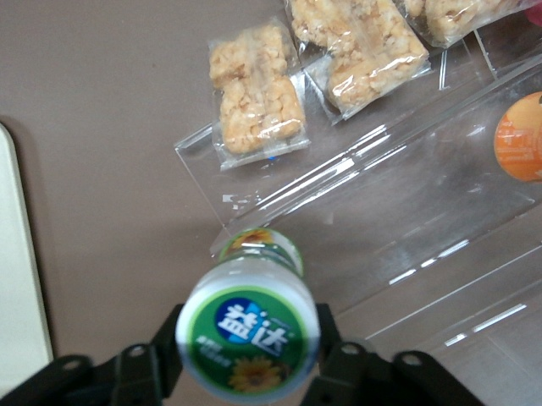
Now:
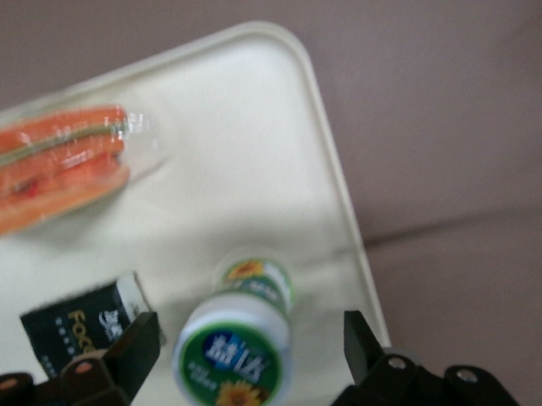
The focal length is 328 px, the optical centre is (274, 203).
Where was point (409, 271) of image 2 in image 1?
[76, 295]
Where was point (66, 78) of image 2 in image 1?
out of view
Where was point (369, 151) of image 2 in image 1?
[56, 208]
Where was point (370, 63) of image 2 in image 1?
[63, 148]
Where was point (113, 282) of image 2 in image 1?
out of view
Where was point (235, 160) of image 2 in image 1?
out of view
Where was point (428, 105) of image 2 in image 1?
[98, 185]
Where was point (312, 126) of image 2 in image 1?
[16, 183]
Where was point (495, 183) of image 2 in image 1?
[137, 246]
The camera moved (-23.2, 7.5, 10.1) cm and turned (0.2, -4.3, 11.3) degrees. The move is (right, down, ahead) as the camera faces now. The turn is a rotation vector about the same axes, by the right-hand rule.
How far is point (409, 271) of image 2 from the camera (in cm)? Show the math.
Same point in image 1: (76, 295)
Lens distortion: small
Corrected for the turn = (76, 295) rotated by (-0.2, 4.3, -11.3) degrees = (129, 326)
Disparity in x = 129 − 409 = -280 px
Pixels from centre = 129 − 274 = -145 px
Depth = (focal length × move right − pixels from centre × move ahead) / disparity = (328 × (-23.2) − (-145) × 10.1) / (-280) = (-7609.6 − (-1464.5)) / (-280) = -6145.1 / (-280) = 21.9 cm
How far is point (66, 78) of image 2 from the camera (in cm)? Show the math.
Same point in image 1: out of view, so can't triangulate
Depth ≈ 21.6 cm
